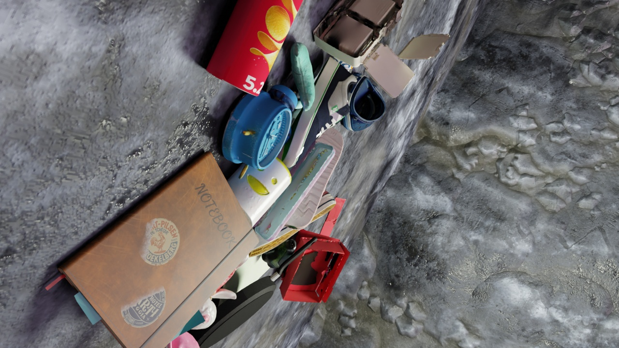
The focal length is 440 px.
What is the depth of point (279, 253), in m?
0.997
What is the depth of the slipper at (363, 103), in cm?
110.2
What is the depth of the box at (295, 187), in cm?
83.3
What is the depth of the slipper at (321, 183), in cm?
92.2
